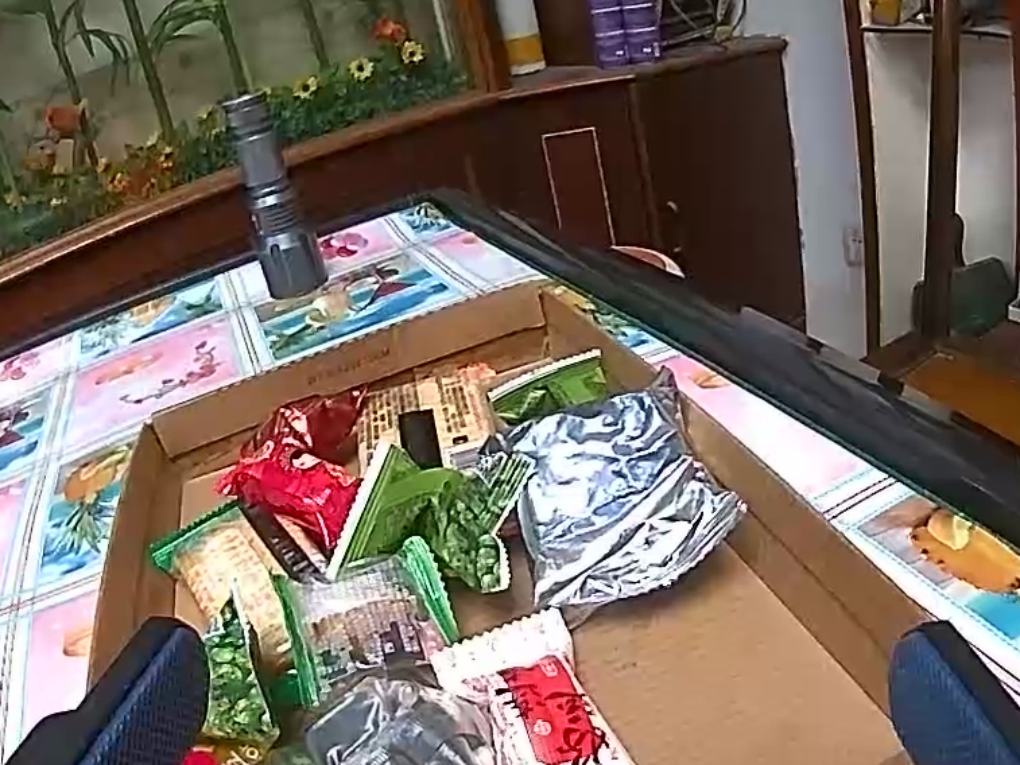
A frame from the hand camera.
Left or right: which way does the red snack packet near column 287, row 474 travel to reach the silver foil bag near column 624, row 511 in this shot?
right
Based on the photo, is the silver foil bag near column 624, row 511 too wide to grip with fingers that open to 11 centimetres?
nope
If the robot picked up the cardboard box near column 744, row 687, which horizontal direction would it need to carry it to reach the red snack packet?
left
Is the cardboard box near column 744, row 687 down or up from the red snack packet as it appears in the image?
down
To be placed on the cardboard box near column 744, row 687, does the silver foil bag near column 624, row 511 have to go down or up in the frame?
down
